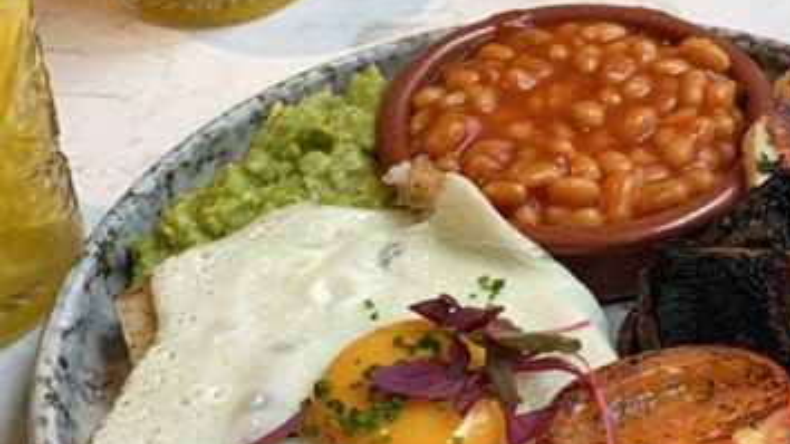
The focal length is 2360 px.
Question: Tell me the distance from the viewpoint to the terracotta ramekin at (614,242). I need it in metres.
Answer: 0.636 metres

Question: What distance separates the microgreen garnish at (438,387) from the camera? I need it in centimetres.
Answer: 56.5 centimetres

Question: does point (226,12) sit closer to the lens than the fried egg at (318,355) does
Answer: no

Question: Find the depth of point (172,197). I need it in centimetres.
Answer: 65.5 centimetres

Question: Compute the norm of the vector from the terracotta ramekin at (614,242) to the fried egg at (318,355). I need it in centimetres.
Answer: 9.4 centimetres

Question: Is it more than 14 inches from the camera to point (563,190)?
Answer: yes

